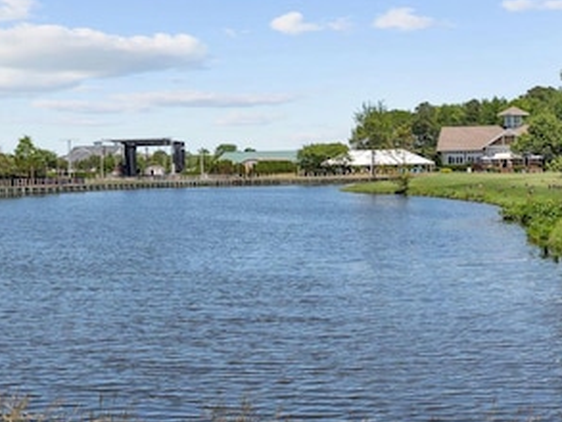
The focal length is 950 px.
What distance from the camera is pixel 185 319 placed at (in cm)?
2849

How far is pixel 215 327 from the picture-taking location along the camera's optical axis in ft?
89.2

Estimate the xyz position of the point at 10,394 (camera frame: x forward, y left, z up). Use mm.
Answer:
(18710, 5430, -3688)

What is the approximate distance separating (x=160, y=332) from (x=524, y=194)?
61.0 metres

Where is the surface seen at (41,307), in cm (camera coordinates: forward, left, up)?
(3043, 782, -317)

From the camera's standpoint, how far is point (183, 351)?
23435 millimetres

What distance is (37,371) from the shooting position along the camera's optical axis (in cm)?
2096

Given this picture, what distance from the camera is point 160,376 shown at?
20.7 m

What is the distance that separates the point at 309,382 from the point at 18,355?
7318 millimetres

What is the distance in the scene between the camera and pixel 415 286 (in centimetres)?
3607

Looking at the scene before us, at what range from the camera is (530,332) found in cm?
2691

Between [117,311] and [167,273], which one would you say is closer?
[117,311]

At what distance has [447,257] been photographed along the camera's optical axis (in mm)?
46022

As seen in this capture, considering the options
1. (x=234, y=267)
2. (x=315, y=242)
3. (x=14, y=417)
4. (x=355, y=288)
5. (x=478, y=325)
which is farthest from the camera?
(x=315, y=242)

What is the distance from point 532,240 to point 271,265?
52.9 ft

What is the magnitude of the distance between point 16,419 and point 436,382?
9.17 metres

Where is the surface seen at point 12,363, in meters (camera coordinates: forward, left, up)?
(21.69, 6.25, -3.56)

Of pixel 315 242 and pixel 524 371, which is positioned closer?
pixel 524 371

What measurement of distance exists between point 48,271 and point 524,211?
34.7 metres

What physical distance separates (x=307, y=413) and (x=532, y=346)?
9373 mm

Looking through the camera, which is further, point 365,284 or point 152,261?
point 152,261

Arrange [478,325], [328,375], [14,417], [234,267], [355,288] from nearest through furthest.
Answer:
[14,417]
[328,375]
[478,325]
[355,288]
[234,267]

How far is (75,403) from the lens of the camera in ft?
59.6
